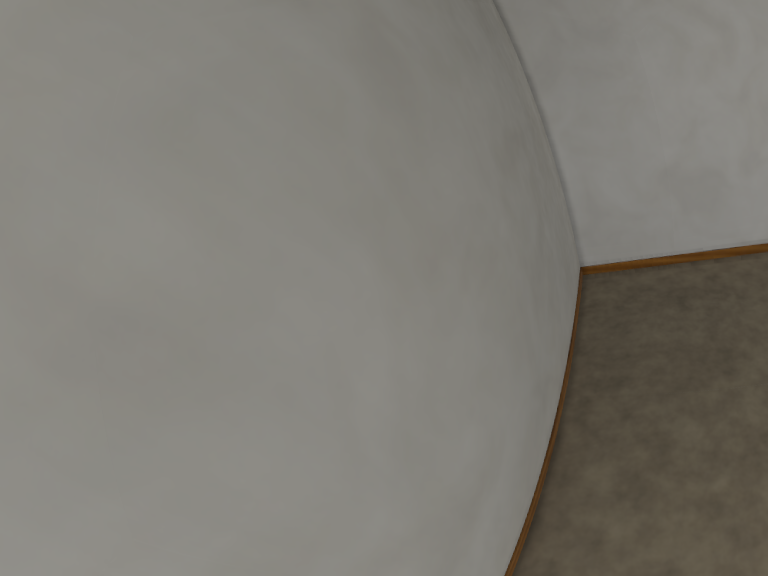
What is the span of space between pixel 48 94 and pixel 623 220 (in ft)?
8.118

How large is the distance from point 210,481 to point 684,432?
4.981ft

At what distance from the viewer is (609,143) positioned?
68.35 inches

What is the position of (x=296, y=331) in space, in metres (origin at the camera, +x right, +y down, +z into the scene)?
(-0.097, 0.048, 0.403)

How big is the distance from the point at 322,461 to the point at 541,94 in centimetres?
214.0

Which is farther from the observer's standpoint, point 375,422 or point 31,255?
point 375,422

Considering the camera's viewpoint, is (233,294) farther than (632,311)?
No

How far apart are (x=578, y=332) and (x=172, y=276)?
1.962m

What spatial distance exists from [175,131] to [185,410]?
265 millimetres

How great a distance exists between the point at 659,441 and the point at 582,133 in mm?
1647

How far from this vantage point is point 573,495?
105.3 cm

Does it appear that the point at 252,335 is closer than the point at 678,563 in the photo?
Yes

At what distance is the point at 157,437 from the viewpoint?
0.262m

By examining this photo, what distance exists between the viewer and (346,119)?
50.7cm

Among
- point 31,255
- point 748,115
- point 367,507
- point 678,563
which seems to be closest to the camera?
point 31,255

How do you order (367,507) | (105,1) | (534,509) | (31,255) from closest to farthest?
(31,255)
(105,1)
(367,507)
(534,509)

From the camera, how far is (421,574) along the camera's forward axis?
0.536m

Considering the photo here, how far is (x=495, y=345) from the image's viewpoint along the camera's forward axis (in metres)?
0.856

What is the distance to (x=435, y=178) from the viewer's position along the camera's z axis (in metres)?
0.702

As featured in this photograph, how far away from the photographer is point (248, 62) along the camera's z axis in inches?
14.63

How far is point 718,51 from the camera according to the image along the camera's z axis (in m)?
1.091

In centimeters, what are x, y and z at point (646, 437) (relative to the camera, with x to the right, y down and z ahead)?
(99.8, 56.8, 108.5)

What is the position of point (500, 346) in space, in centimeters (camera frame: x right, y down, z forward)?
(28.9, 14.5, 88.2)
